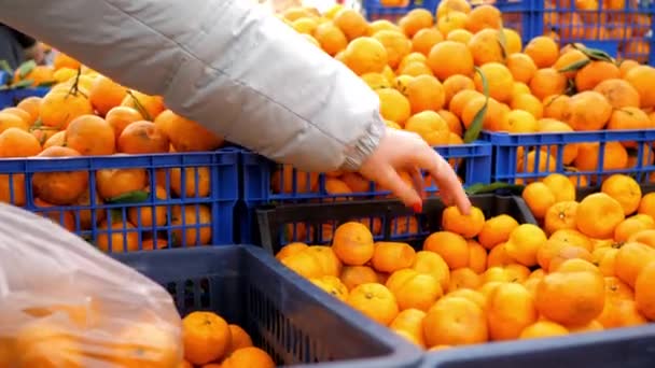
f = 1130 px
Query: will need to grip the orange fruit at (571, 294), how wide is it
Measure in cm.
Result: 6
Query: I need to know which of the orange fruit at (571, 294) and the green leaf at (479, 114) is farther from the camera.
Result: green leaf
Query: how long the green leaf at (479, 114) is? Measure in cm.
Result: 9
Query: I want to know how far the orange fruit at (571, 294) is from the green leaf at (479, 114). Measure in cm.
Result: 51
